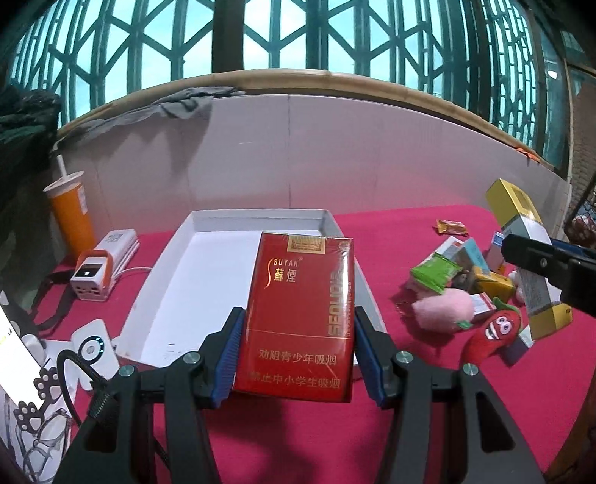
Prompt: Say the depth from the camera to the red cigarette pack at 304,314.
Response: 103mm.

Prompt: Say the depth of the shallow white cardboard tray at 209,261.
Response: 338mm.

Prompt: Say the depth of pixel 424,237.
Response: 423mm.

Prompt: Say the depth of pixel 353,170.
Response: 467mm.

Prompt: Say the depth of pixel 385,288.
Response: 302mm.

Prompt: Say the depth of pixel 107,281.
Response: 247mm.

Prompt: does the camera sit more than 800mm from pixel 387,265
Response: No.

